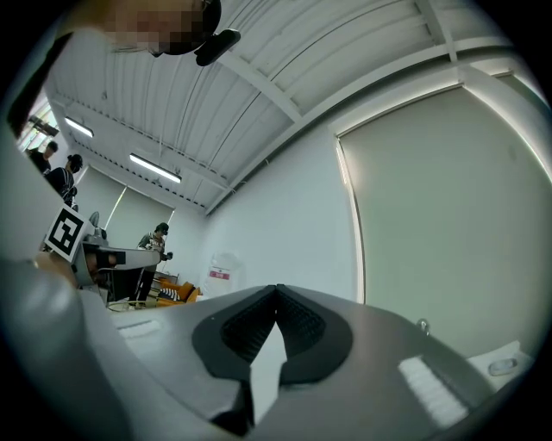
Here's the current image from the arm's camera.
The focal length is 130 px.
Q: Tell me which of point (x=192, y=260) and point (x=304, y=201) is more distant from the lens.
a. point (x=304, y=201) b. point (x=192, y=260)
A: b
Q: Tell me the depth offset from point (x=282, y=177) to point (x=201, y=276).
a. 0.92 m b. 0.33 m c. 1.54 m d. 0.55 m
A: a
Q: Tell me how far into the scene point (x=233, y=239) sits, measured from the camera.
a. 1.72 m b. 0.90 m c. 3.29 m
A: a
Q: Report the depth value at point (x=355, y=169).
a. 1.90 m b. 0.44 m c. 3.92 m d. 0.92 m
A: d
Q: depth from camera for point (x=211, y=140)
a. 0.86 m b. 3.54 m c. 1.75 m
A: c
